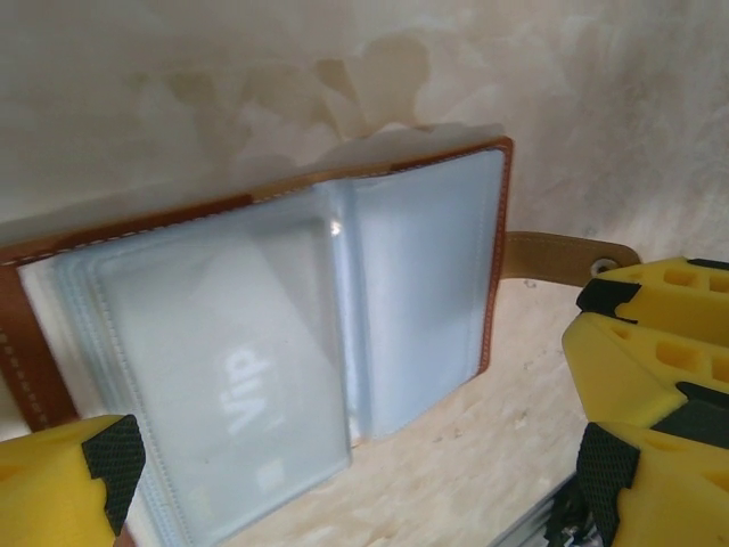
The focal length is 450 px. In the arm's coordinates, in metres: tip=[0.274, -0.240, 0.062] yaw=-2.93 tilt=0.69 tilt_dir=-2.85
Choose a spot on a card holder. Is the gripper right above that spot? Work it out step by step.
Card holder: at (277, 325)
Where the gripper would land: (271, 361)
Gap right in the picture ≈ 0.002 m
Gap up in the picture ≈ 0.011 m
Picture right, in the arm's axes = (cos(yaw), sin(yaw)) = (cos(-2.93), sin(-2.93)) = (-0.978, -0.210)
Picture up, in the arm's axes = (-sin(yaw), cos(yaw)) = (0.210, -0.978)
Move = gap right · picture right + gap up · picture up = 0.002 · (-0.978, -0.210) + 0.011 · (0.210, -0.978) = (0.000, -0.011) m
New position = tip + move = (0.274, -0.240) + (0.000, -0.011) = (0.274, -0.251) m
Length of the move = √(0.000² + (-0.011)²) = 0.011 m
Lined up (within 0.02 m)? 0.011 < 0.02, so yes
